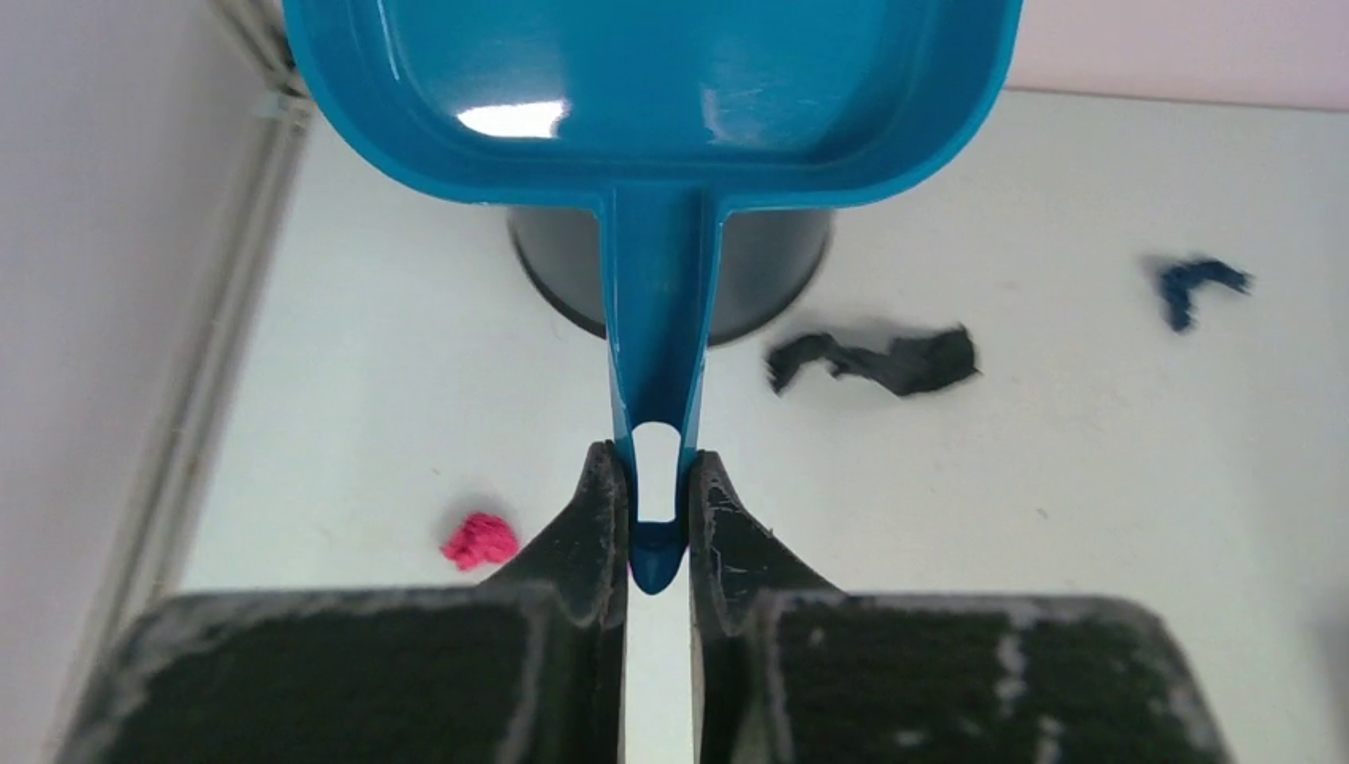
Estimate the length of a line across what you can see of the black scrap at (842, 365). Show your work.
Real size ≈ 13.8 cm
Endpoints: (769, 369), (976, 360)
Apparent size = √((976 − 769)² + (369 − 360)²) = 207 px
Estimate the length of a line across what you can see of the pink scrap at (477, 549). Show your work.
Real size ≈ 3.8 cm
Endpoints: (458, 569), (505, 522)
Apparent size = √((505 − 458)² + (569 − 522)²) = 66 px
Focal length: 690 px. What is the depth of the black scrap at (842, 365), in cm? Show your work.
Distance from the camera = focal length × real size / apparent size = 690 × 13.8 / 207 = 46.0 cm
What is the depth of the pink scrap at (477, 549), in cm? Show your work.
Distance from the camera = focal length × real size / apparent size = 690 × 3.8 / 66 = 39.7 cm
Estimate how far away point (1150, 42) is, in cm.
49.2
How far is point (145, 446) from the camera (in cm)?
46.1
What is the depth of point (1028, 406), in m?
0.458
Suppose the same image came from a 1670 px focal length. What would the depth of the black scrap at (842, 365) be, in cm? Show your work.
Distance from the camera = focal length × real size / apparent size = 1670 × 13.8 / 207 = 111.3 cm
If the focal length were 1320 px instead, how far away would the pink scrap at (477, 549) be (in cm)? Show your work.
Distance from the camera = focal length × real size / apparent size = 1320 × 3.8 / 66 = 76.0 cm
